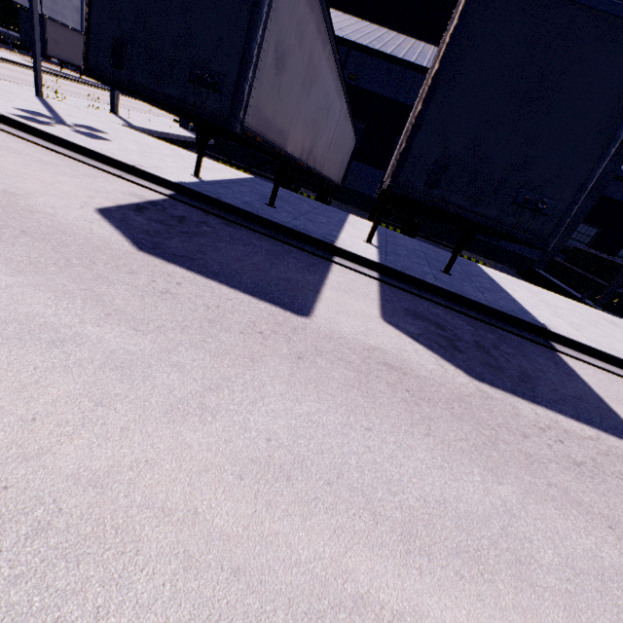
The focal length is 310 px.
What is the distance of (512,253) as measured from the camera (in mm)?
18859

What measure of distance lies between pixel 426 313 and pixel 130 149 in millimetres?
9166

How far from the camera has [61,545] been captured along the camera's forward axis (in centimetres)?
151

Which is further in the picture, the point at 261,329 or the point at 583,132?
the point at 583,132

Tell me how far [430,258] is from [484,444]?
7.12 m

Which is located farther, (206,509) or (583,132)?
(583,132)

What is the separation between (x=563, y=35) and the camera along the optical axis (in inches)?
150

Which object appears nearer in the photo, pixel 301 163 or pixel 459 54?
pixel 459 54

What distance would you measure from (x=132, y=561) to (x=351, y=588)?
1.17 m

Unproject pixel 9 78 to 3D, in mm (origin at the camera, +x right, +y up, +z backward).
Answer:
(-15032, 11595, -15492)

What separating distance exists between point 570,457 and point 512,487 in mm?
1288

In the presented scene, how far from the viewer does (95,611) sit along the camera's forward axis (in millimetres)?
1359

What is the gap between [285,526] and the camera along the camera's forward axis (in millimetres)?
1906

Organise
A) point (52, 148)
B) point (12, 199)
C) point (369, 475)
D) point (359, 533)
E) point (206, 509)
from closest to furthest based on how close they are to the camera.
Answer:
1. point (206, 509)
2. point (359, 533)
3. point (369, 475)
4. point (12, 199)
5. point (52, 148)

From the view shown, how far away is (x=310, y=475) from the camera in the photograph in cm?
225

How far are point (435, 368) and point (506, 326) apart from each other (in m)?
3.50

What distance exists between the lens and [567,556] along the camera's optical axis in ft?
7.77

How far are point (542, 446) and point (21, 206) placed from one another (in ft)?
24.0

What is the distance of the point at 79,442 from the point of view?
76.2 inches

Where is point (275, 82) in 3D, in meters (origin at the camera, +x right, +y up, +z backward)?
(-0.60, 3.86, -5.24)

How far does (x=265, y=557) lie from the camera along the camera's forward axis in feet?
5.69

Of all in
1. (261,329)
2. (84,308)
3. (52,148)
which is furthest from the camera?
(52,148)

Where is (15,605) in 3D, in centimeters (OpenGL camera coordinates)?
(-124, -123, -130)
